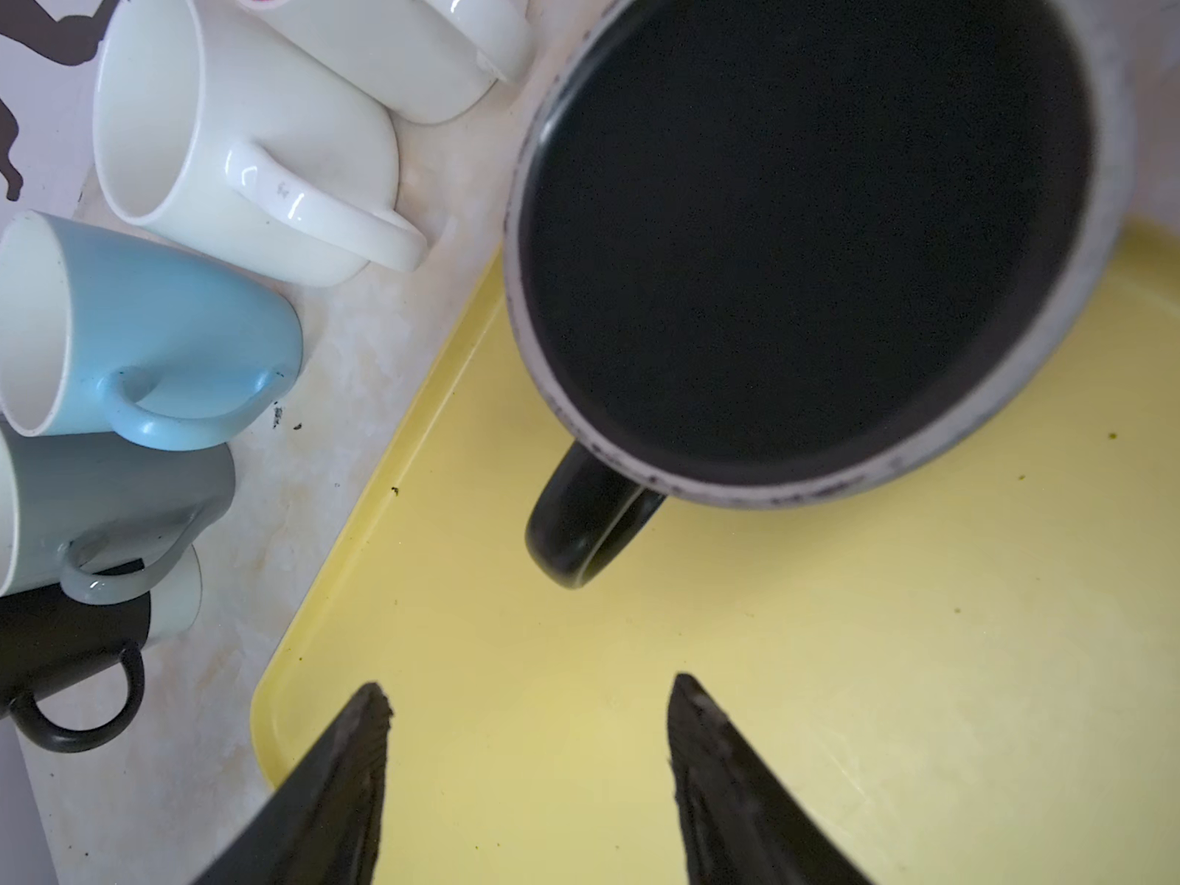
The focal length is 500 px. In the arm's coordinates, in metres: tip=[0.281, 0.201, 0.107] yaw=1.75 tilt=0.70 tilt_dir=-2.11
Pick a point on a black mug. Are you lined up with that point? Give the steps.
Black mug: pixel (804, 231)
Spot straight below the gripper: (675, 574)
Offset right in the image ≈ 0.045 m
Offset up in the image ≈ 0.078 m
Image right, in the arm's axes = (cos(yaw), sin(yaw)) = (cos(1.75), sin(1.75)) = (-0.178, 0.984)
Image up, in the arm's axes = (-sin(yaw), cos(yaw)) = (-0.984, -0.178)
Move = offset right * image right + offset up * image up = 0.045 * (-0.178, 0.984) + 0.078 * (-0.984, -0.178) = (-0.085, 0.030) m
Goal = tip + move = (0.281, 0.201) + (-0.085, 0.030) = (0.196, 0.231) m
Length of the move = sqrt((-0.085)^2 + 0.030^2) = 0.090 m
Lined up (within 0.02 m)? 0.090 >= 0.02, so no
